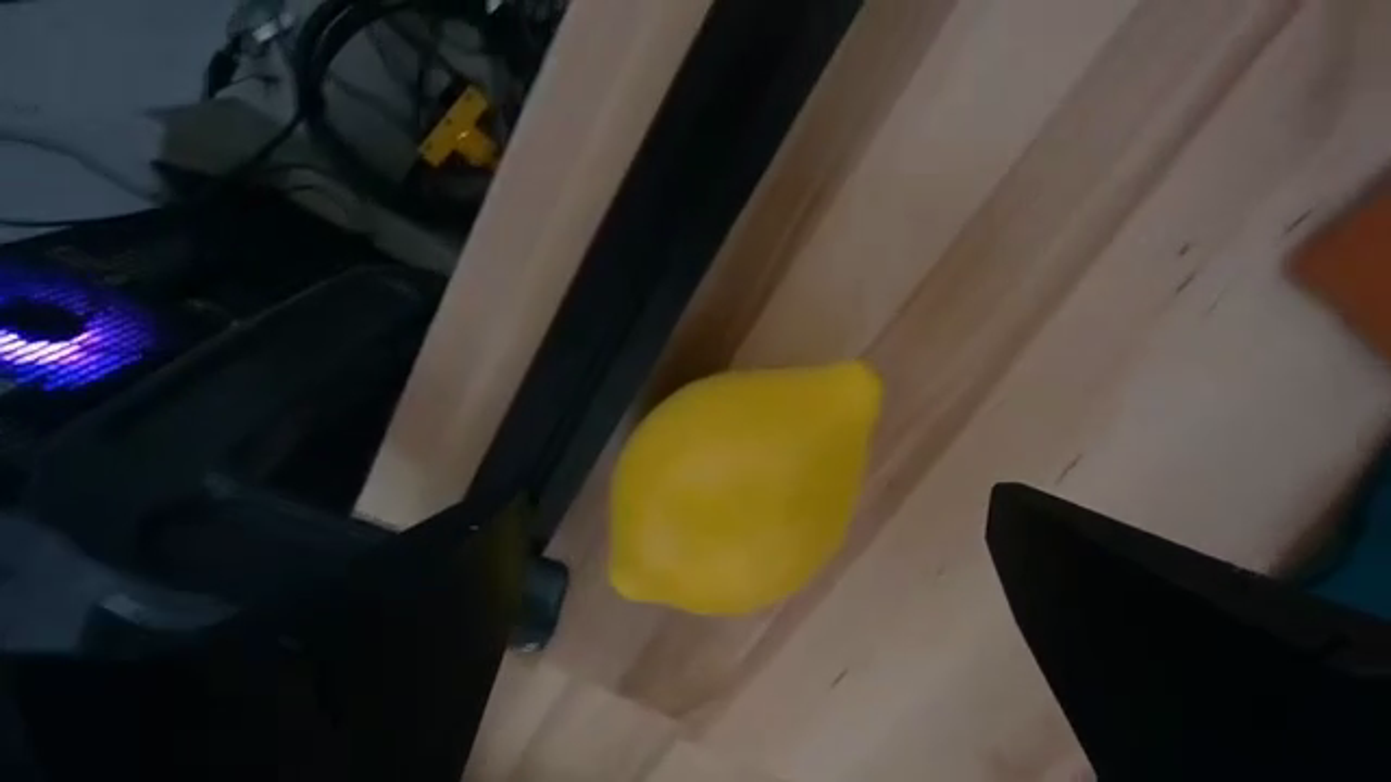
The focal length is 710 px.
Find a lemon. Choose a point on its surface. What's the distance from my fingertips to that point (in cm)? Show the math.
Where the fingertips would meet: at (765, 521), depth ≈ 11.0 cm
Lemon: at (740, 483), depth ≈ 11.8 cm
Ahead = object depth - fingertip depth = 11.8 - 11.0 = 0.8 cm
Right of the fingertips ≈ -0.3 cm
Down from the fingertips ≈ -0.5 cm
Total distance = √(ahead² + right² + down²) = √(0.8² + (-0.3)² + (-0.5)²) = 1.0 cm
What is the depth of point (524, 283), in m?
0.133
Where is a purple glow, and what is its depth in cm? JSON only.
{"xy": [55, 350], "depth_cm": 48.2}
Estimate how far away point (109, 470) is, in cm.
12.6
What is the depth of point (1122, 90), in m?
0.121
